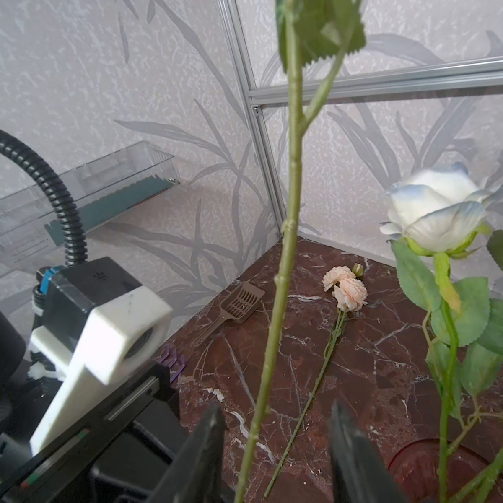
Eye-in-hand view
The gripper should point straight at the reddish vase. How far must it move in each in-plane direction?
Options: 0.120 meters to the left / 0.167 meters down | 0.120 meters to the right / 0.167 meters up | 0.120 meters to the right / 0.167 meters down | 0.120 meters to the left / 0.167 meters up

0.120 meters to the right / 0.167 meters down

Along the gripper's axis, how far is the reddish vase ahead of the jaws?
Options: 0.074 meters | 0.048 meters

0.074 meters

